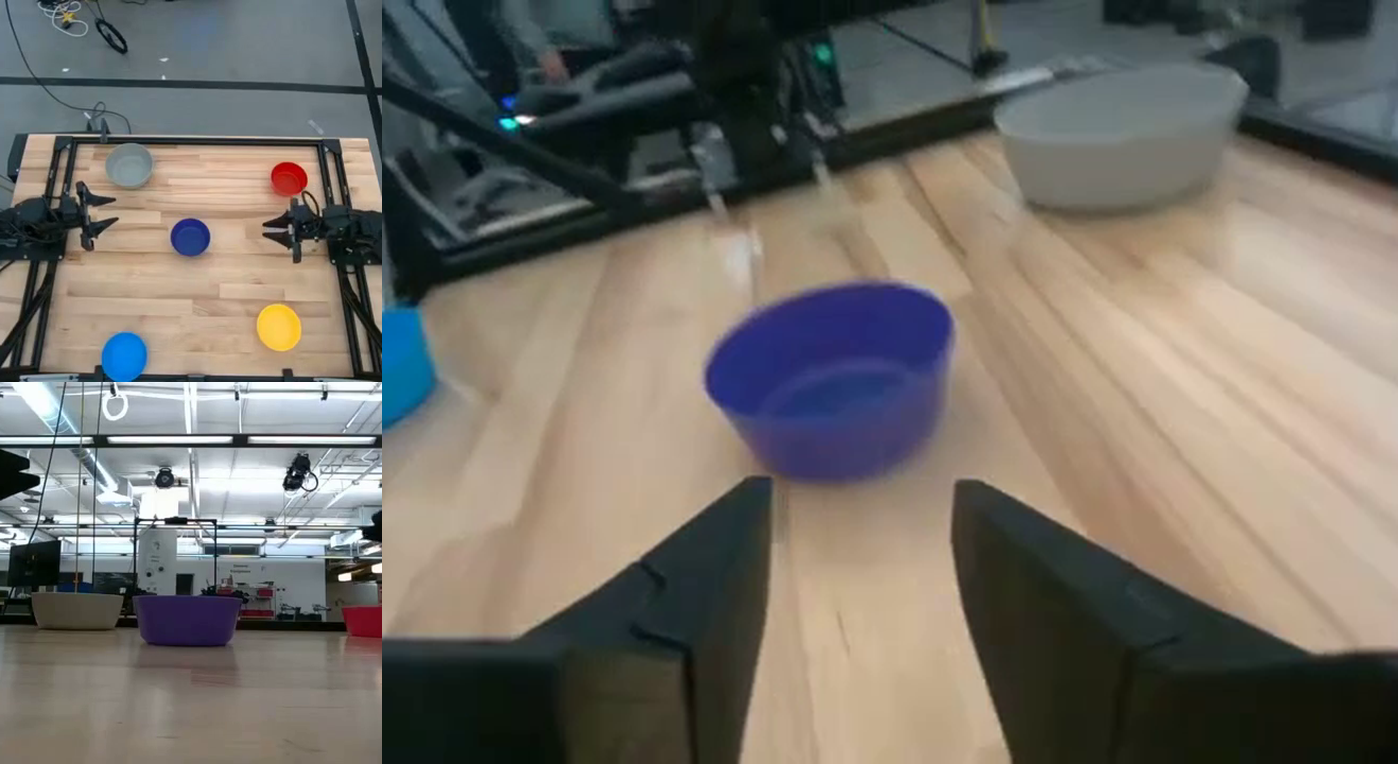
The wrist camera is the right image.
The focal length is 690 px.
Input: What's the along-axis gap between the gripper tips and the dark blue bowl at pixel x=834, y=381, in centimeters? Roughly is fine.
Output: approx. 25 centimeters
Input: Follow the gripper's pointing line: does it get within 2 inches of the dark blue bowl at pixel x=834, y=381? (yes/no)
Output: no
